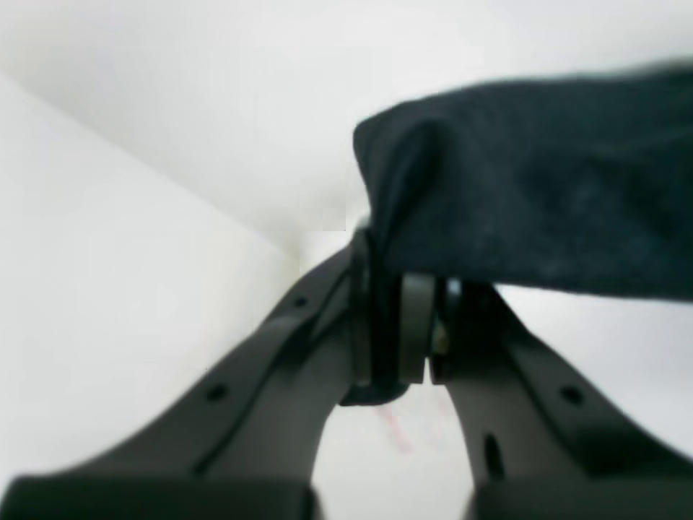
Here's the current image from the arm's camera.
Input: Quick one: the point at (575, 394) or the point at (440, 438), which is farther out from the camera? Format: JSON
Output: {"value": "point at (440, 438)"}
Input: What is the range offset of the point at (643, 371) behind the point at (632, 430) (centimetres)? Format: JSON
Output: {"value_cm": 26.2}
Input: Depth comparison between the point at (319, 391) and the point at (650, 401): which is farther? Format: JSON
Output: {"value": "point at (650, 401)"}
Input: How long would a straight line from the point at (319, 391) to the point at (541, 299) be (centimetres)? Format: JSON
Output: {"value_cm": 38.2}
Input: depth of the point at (541, 299)
Give it in centimetres. Format: JSON
Output: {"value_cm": 40.0}
Input: need distance the point at (575, 394) to the point at (632, 430)
Give it in centimetres. Format: JSON
Output: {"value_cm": 0.9}
